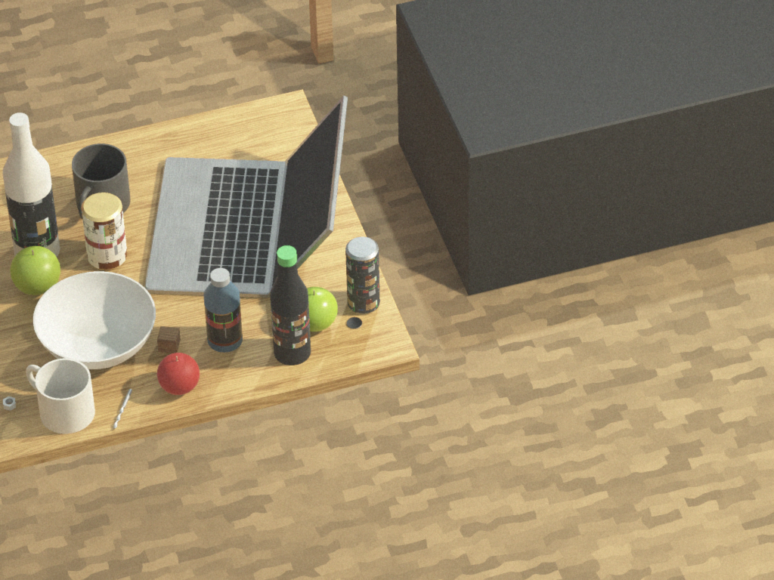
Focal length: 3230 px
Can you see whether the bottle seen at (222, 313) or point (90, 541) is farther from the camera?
Point (90, 541) is the more distant one.
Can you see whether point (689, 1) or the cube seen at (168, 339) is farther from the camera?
Point (689, 1) is the more distant one.
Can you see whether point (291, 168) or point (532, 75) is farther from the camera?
Point (532, 75) is the more distant one.
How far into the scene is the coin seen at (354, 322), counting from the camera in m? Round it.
Close to 5.2 metres.
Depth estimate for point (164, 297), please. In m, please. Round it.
The depth is 5.3 metres.
